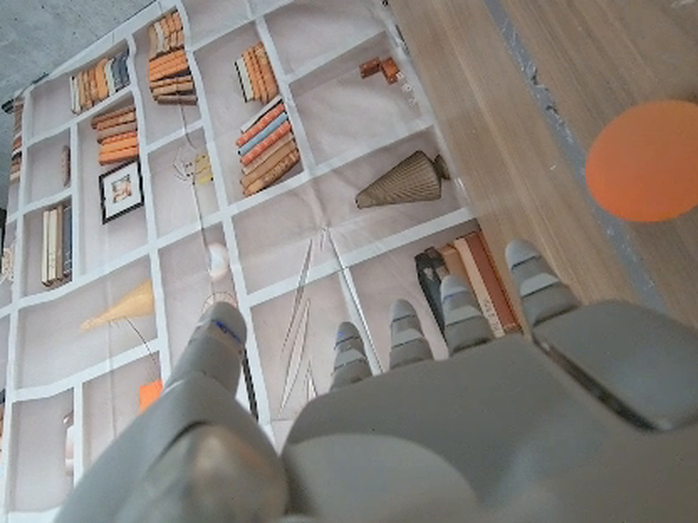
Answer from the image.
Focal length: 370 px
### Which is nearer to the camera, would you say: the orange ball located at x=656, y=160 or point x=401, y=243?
The orange ball located at x=656, y=160

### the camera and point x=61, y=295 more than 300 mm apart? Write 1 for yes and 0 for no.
1

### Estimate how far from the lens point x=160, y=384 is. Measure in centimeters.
Around 53.2 cm

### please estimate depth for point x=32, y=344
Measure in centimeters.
Around 61.6 cm

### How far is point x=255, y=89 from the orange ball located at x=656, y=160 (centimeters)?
Around 64.6 cm

